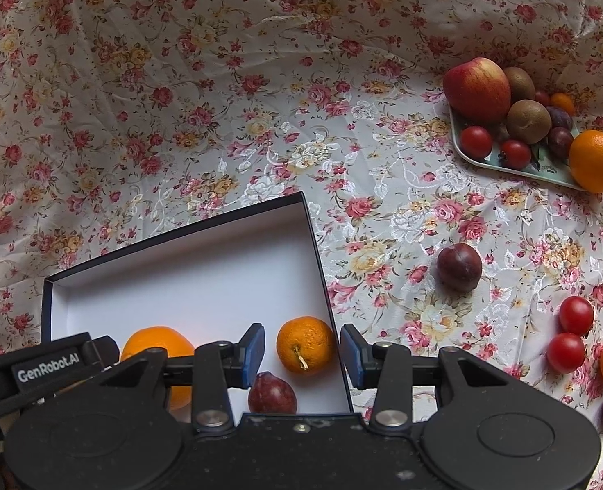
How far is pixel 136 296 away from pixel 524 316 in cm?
35.9

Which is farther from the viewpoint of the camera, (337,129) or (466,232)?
(337,129)

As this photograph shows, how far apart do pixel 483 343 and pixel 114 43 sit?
18.60 inches

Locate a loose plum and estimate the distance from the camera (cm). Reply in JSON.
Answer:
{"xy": [459, 267], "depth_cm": 20.4}

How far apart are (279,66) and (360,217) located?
207 millimetres

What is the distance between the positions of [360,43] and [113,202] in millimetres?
368

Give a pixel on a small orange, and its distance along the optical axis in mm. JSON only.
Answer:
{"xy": [305, 345], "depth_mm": 194}

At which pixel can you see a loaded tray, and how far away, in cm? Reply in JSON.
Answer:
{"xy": [512, 166], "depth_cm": 24.5}

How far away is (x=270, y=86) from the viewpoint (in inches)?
12.87

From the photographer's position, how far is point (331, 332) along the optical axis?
204 mm

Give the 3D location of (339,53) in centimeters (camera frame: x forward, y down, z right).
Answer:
(30.9, -22.6, 4.4)

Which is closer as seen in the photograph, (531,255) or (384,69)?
(531,255)

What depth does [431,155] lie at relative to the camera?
28.1 centimetres

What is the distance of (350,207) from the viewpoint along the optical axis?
273 millimetres

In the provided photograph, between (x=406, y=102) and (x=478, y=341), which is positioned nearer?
(x=478, y=341)

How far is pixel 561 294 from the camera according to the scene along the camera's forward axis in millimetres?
195

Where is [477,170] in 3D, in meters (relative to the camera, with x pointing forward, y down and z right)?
(0.264, -0.076, 0.176)

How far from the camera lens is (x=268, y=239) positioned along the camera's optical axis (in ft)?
0.872

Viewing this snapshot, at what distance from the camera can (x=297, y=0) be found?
0.886 ft

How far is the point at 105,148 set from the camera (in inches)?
12.37

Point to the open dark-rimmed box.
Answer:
(307, 230)

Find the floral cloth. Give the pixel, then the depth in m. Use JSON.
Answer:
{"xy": [213, 109], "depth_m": 0.327}
